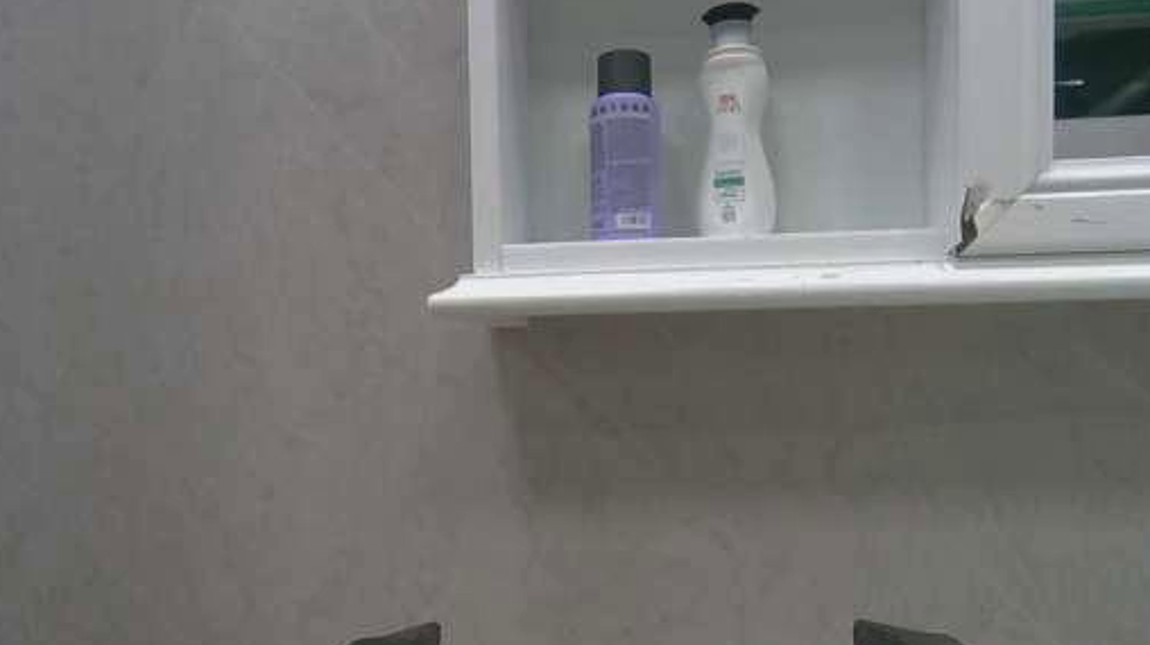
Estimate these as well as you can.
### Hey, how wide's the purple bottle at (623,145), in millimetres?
roughly 45 millimetres

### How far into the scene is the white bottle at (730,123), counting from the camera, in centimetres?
54.0 centimetres from the camera.

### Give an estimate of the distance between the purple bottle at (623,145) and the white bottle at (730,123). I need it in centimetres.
approx 6.6 centimetres

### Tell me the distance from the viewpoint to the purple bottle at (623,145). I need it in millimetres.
Roughly 552 millimetres from the viewpoint.

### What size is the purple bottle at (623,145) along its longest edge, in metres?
It comes to about 0.123 metres.

